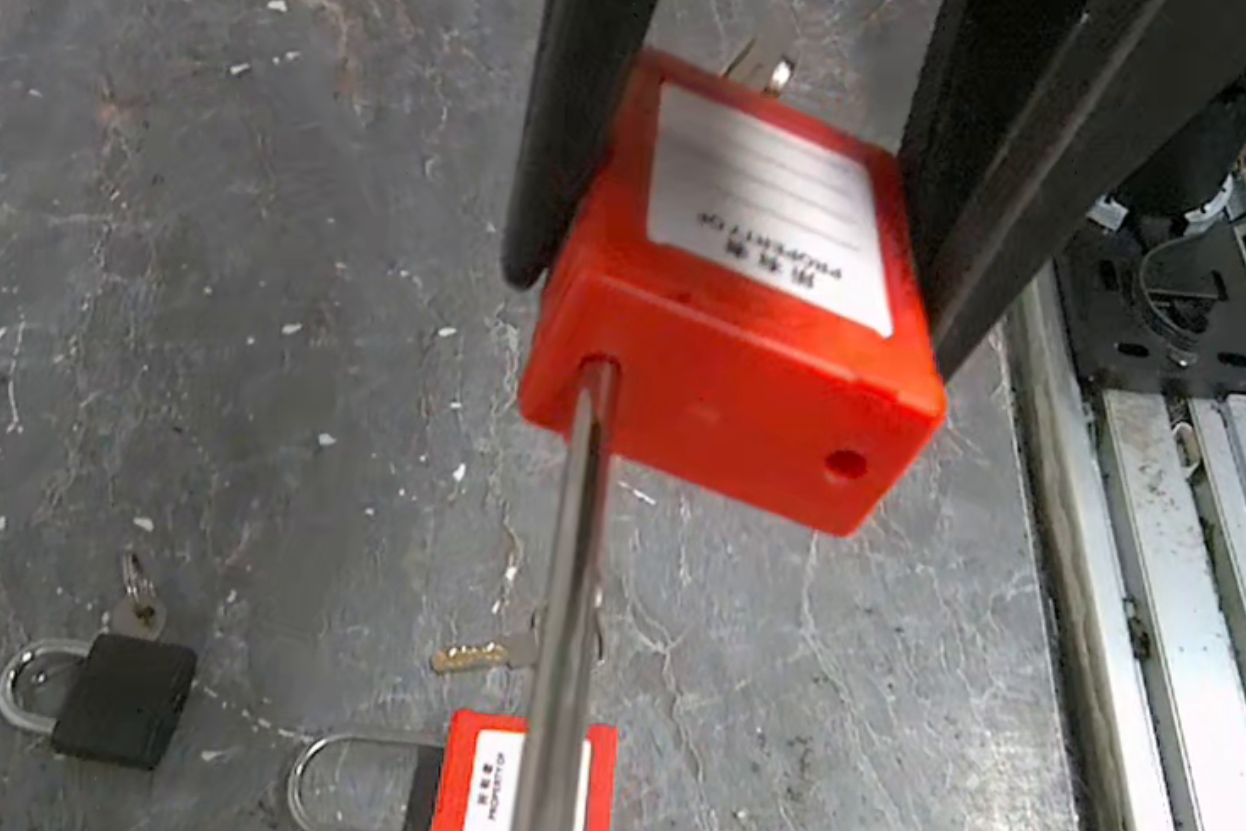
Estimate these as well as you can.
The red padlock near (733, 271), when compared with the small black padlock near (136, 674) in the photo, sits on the right.
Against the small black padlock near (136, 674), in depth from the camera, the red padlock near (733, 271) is closer.
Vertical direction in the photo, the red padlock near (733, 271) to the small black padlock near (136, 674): down.
